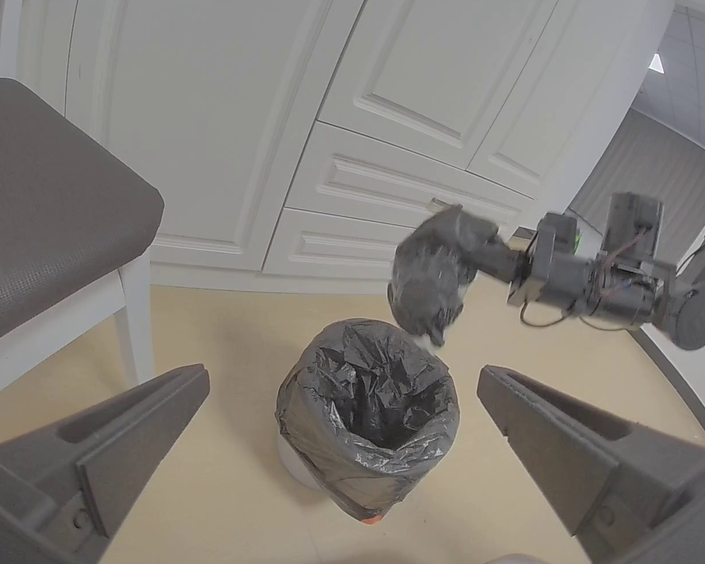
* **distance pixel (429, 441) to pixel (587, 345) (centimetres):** 146
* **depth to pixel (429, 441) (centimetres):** 35
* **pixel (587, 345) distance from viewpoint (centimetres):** 130
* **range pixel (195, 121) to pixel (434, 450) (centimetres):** 57
